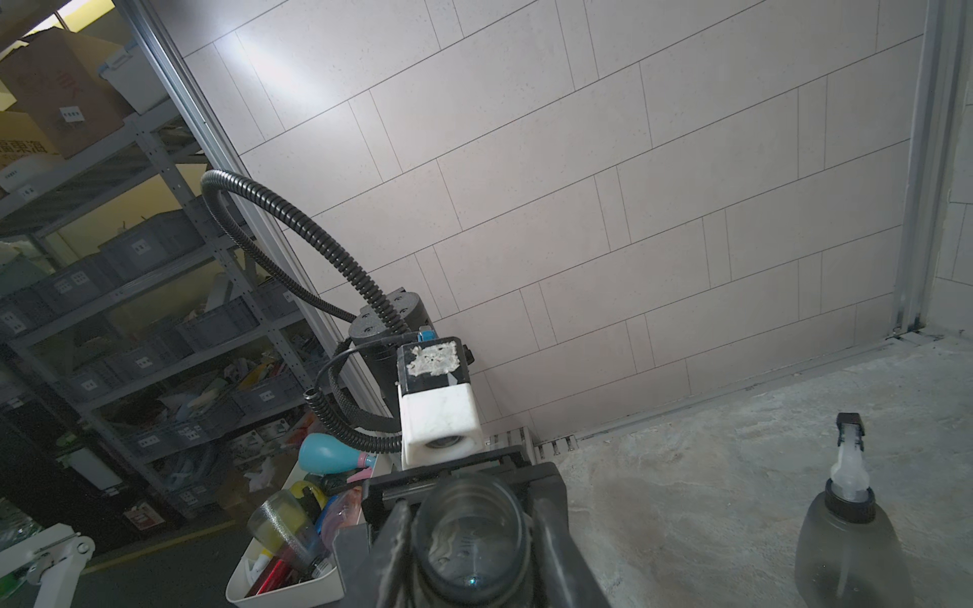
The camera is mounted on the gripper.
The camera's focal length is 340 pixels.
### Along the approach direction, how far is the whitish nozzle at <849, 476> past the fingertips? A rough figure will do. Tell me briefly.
16cm or so.

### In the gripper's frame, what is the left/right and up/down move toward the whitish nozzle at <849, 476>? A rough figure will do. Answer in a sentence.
It's 34cm to the right and 16cm down.

